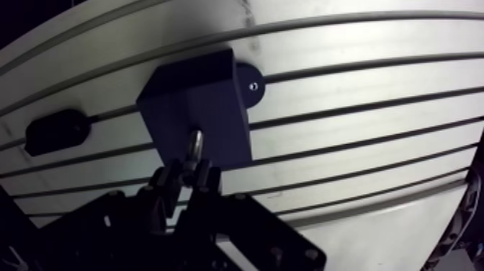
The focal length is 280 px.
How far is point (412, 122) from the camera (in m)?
0.289
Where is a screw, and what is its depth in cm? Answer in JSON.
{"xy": [254, 86], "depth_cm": 25.3}
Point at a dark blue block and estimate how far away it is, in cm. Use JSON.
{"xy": [189, 101], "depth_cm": 19.5}
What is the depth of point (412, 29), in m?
0.222
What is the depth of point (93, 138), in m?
0.297
